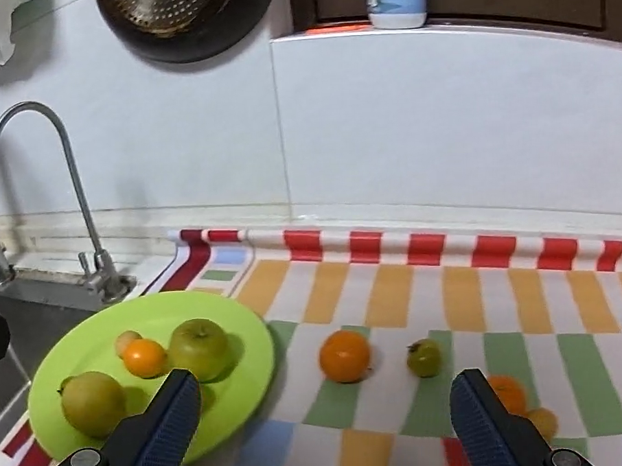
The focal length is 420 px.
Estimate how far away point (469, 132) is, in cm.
39.6
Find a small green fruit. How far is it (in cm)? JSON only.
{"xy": [423, 355], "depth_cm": 30.6}
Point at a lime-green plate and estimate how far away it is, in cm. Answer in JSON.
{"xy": [229, 401], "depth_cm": 29.0}
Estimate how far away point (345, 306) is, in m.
0.405
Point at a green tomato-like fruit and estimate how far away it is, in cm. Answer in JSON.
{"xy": [199, 348], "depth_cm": 30.1}
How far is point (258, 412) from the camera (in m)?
0.298
